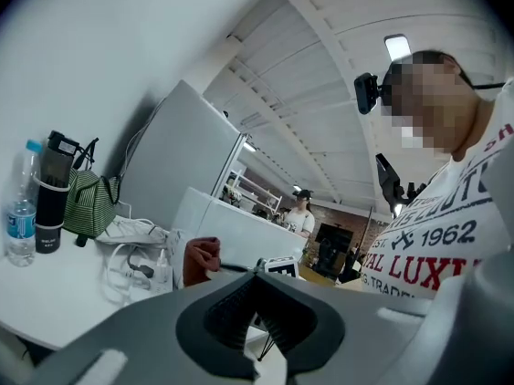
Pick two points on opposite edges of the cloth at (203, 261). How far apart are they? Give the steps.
Real size ≈ 7.1 cm
Endpoints: (183, 261), (220, 261)
Size in the image = 220 - 183 = 37 px
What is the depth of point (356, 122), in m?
1.67
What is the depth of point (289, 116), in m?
2.09
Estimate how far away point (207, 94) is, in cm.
240.3
